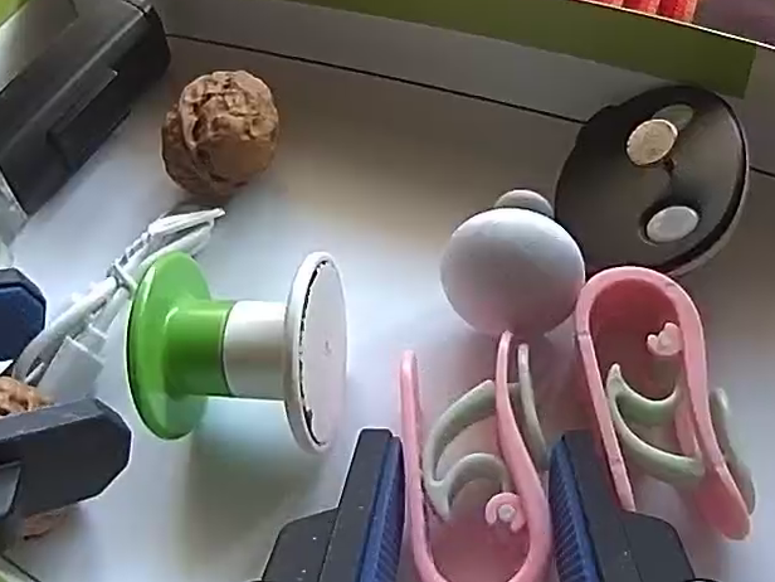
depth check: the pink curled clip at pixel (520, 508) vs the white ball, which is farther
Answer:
the white ball
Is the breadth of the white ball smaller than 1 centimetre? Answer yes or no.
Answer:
no
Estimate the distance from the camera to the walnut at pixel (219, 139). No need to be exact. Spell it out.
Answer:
fifteen centimetres
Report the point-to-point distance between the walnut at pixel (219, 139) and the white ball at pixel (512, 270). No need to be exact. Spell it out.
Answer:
seven centimetres
